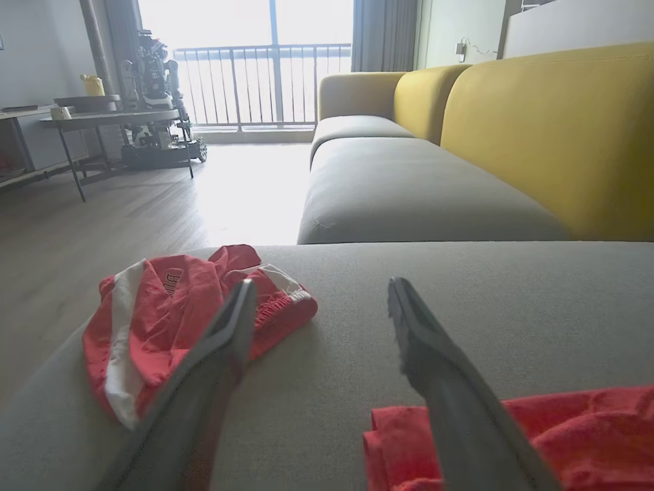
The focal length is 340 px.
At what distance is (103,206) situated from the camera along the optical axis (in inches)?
70.86

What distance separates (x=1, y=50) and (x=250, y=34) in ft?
6.65

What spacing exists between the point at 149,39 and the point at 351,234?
8.386 feet

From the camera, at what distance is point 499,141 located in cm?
100.4

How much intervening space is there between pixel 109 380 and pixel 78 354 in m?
0.09

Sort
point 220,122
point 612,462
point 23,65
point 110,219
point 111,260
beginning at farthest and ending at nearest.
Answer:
point 220,122 → point 23,65 → point 110,219 → point 111,260 → point 612,462

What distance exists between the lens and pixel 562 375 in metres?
0.27

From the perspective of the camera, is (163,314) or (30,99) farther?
(30,99)

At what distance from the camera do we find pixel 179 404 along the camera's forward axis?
0.06 m

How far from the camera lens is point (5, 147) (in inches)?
70.01

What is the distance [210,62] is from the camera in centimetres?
328.8

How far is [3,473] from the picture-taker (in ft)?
0.70

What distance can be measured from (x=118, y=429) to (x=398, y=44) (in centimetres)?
355.5

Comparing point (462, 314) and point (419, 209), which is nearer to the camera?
point (462, 314)

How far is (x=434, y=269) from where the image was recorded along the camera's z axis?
0.42 m

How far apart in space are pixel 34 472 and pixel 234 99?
3.74 m

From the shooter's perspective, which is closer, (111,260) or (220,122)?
(111,260)

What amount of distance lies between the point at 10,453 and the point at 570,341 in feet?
1.51

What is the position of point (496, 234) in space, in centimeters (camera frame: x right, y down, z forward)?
(34.5, -2.3, 68.8)

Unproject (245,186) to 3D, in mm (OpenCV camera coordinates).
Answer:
(-519, -373, 2092)

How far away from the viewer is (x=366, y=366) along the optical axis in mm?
284

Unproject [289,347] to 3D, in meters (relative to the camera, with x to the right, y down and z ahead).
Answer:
(-0.035, 0.093, 0.305)

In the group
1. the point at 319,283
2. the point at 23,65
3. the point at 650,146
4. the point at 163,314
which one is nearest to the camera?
the point at 163,314
